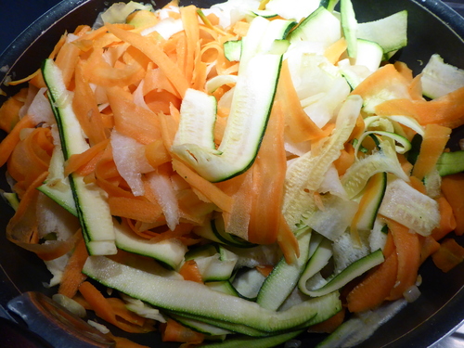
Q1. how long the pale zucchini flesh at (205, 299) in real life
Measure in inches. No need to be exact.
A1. 6 inches

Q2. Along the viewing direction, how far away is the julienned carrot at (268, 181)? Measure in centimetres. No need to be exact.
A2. 27 centimetres

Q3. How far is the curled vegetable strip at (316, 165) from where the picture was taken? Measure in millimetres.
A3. 281 millimetres

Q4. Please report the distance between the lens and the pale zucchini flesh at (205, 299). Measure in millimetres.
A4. 290 millimetres

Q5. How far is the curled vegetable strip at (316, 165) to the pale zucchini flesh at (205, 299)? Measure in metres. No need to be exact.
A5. 0.10 metres

